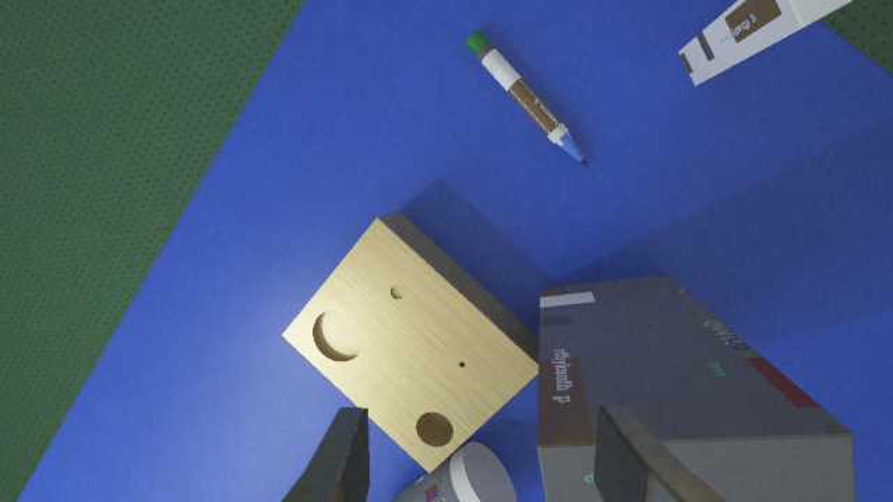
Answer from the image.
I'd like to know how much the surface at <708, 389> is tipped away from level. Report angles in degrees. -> 90
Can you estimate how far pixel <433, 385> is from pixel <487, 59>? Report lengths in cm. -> 24.9
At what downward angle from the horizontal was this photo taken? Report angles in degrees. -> 74
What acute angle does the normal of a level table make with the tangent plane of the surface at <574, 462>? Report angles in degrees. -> 90
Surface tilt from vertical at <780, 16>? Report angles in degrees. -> 0
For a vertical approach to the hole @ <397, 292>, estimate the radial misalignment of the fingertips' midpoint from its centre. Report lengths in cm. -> 9.2
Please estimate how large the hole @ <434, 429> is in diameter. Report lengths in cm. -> 3.0
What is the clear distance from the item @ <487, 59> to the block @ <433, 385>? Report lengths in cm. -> 12.3
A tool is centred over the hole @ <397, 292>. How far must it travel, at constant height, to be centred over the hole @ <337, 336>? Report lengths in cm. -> 6.4
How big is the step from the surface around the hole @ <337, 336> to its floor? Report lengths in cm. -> 0.8
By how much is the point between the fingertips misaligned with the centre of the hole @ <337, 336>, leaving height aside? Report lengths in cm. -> 15.1
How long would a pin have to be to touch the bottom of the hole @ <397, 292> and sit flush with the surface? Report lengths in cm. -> 0.3
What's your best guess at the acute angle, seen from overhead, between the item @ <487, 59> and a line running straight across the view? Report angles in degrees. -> 47
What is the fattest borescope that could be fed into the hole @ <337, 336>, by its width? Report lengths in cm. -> 4.4
